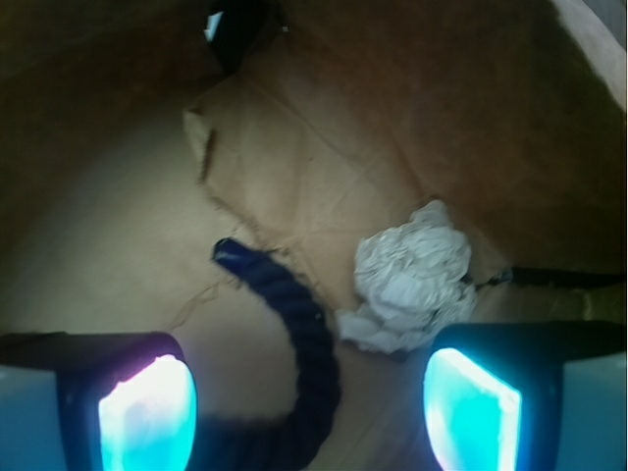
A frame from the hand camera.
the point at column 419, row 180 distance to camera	136 millimetres
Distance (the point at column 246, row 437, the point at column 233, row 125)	128 millimetres
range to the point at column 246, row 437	123 millimetres
